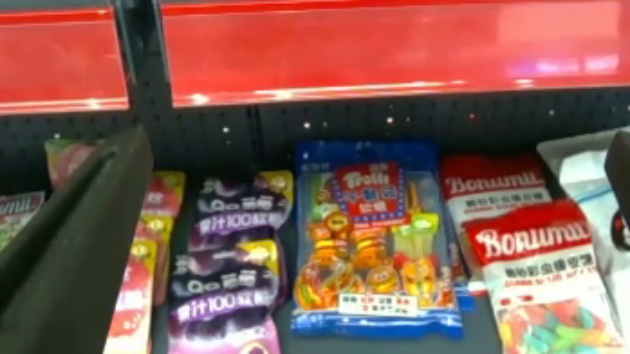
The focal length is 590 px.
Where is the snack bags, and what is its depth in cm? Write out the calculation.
Pixel: (376, 266)
Opposite edges: (298, 239), (446, 239)
Size in the image = 446 - 298 = 148 px
Actual size ≈ 15.2 cm
Distance = focal length * actual size / size in the image = 590 * 15.2 / 148 = 60.6 cm
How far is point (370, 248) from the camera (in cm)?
59.3
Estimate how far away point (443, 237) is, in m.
0.610
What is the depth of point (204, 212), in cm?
65.1
